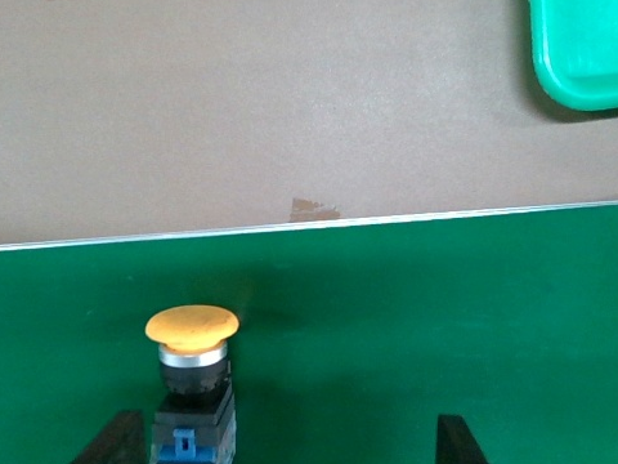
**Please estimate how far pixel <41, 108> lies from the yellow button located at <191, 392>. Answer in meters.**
0.208 m.

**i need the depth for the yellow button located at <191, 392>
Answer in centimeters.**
20.5 cm.

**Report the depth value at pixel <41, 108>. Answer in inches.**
12.1 in.

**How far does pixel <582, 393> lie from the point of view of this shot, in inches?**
8.8 in.

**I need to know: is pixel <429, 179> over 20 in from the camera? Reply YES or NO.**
NO.

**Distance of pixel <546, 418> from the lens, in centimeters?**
22.5 cm.

